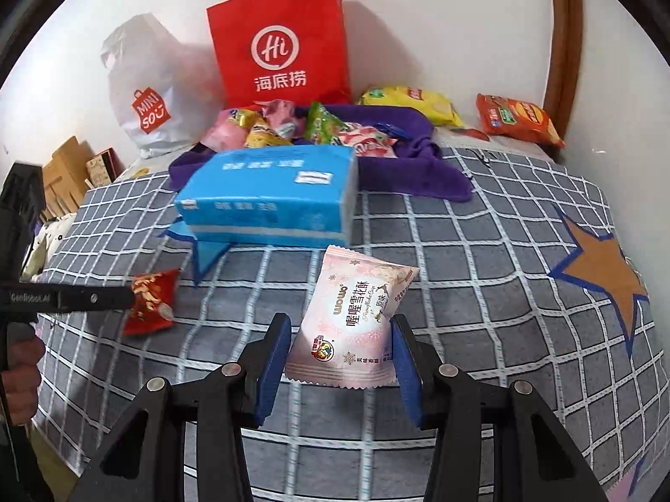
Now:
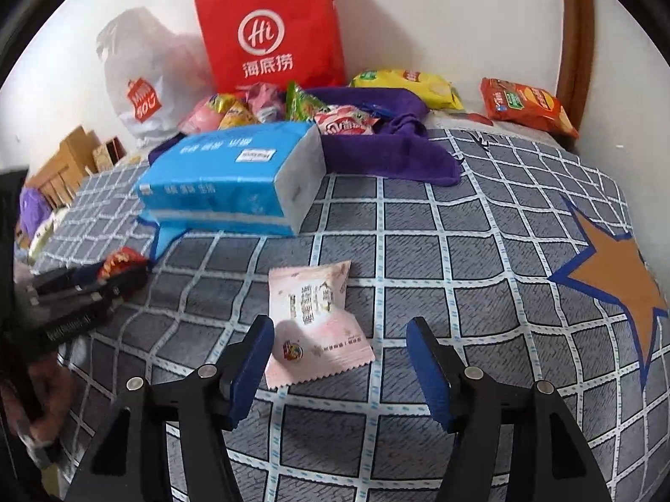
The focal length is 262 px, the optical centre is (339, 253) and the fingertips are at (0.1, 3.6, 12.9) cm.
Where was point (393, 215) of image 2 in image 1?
[424, 229]
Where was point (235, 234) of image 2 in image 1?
[286, 247]
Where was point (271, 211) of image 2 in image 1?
[331, 228]
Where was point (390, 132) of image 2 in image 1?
[412, 154]
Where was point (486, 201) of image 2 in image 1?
[496, 215]
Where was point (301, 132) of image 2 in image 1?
[348, 157]
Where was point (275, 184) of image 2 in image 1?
[340, 205]
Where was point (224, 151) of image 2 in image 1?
[277, 171]
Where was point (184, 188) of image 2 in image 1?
[241, 205]
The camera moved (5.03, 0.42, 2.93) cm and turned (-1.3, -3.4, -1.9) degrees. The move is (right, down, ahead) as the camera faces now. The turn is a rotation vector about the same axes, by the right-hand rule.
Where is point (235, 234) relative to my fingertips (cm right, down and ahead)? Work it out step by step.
Same point in image 1: (286, 247)
Lens distortion: too large to triangulate
Depth by eye ≈ 19.5 cm
Right of the camera ≈ -8.1 cm
Down from the camera ≈ -1.5 cm
Offset = (right, down, depth) - fingertips = (-8.1, -1.5, 19.5) - (0.1, 3.6, 12.9) = (-8.2, -5.1, 6.6) cm
Between the fingers? no
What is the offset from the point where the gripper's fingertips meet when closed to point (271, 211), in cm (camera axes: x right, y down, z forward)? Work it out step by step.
Same point in image 1: (331, 228)
Lens distortion: small
Corrected for the turn = (331, 228) rotated by (1.3, 3.4, 1.9) degrees = (347, 222)
Parallax in x = 347 - 271 = 76 px
Pixels from centre = 347 - 339 = 8 px
Depth = (focal length * move right - pixels from centre * move ahead) / parallax = (262 * 5.03 - 8 * 2.93) / 76 = (1317.86 - 23.44) / 76 = 1294.42 / 76 = 17.0 cm
Right of the camera = (x - centre x) * depth / focal length = (271 - 339) * 17.0 / 262 = -4.4 cm
Down from the camera = (y - centre y) * depth / focal length = (211 - 253) * 17.0 / 262 = -2.7 cm
Offset = (right, down, depth) - fingertips = (-4.4, -2.7, 17.0) - (0.1, 3.6, 12.9) = (-4.5, -6.3, 4.1) cm
Between the fingers? no
